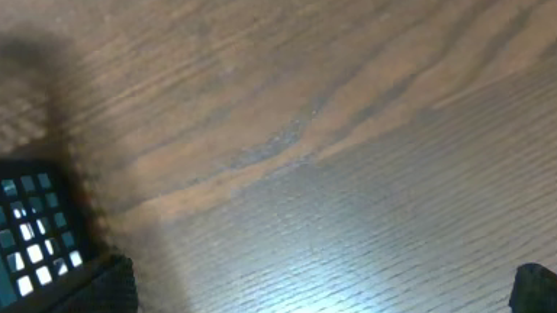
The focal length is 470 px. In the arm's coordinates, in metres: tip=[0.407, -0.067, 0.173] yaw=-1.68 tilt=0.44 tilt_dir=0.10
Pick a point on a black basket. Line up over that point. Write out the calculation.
Black basket: pixel (28, 222)
Going straight down, the gripper lands at: (352, 184)
Gap right in the picture ≈ -0.167 m
Gap up in the picture ≈ -0.016 m
Picture right, in the arm's axes = (cos(yaw), sin(yaw)) = (cos(-1.68), sin(-1.68)) = (-0.109, -0.994)
Picture up, in the arm's axes = (-sin(yaw), cos(yaw)) = (0.994, -0.109)
Move = gap right × picture right + gap up × picture up = -0.167 × (-0.109, -0.994) + (-0.016) × (0.994, -0.109) = (0.002, 0.168) m
Goal = tip + move = (0.407, -0.067) + (0.002, 0.168) = (0.409, 0.101) m
Distance to move = √(0.002² + 0.168²) = 0.168 m
Lined up before moving (within 0.02 m)? 0.168 ≥ 0.02, so no
